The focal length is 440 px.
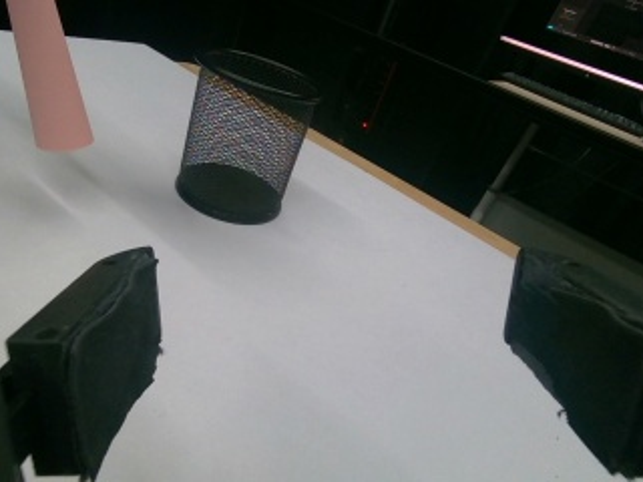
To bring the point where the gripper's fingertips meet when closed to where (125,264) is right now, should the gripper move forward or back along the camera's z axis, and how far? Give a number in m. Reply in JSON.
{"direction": "back", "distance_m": 0.029}

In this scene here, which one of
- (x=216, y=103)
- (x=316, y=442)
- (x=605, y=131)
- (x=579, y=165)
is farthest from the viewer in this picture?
(x=579, y=165)

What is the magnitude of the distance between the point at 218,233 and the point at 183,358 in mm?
111

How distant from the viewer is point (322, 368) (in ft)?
0.736

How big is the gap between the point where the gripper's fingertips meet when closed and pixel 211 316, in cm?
13.3

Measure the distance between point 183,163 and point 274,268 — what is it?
10.5cm

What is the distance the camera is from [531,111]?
1.044 meters

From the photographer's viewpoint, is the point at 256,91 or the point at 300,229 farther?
the point at 300,229

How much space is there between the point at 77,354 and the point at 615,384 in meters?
0.079

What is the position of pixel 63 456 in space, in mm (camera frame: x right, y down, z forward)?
(-38, 32, 62)

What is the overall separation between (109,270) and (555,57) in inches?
64.93

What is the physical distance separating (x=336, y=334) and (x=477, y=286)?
16.0 cm

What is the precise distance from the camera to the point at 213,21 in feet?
4.192

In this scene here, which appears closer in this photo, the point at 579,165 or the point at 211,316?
the point at 211,316

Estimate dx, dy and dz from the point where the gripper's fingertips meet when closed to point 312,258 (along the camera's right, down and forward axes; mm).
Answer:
(-9, 5, 195)

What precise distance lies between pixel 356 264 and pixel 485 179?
1.474m

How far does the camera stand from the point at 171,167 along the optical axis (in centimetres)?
34.5

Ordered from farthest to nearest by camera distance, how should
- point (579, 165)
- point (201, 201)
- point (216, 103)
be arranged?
point (579, 165)
point (201, 201)
point (216, 103)

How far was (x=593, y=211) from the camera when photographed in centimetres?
156.8

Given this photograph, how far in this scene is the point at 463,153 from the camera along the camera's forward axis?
1686mm

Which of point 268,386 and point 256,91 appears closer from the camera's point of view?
point 268,386

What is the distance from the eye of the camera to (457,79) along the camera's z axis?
1106mm

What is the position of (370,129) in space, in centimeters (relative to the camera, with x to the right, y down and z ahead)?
(21.2, -49.1, 194.2)

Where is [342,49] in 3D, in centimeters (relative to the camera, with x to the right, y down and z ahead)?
(7.6, -72.6, 165.6)

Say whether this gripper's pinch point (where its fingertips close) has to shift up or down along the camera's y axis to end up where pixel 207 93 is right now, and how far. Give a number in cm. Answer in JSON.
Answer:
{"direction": "up", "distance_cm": 10.1}

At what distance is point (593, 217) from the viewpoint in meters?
1.571

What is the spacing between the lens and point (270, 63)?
32.7 centimetres
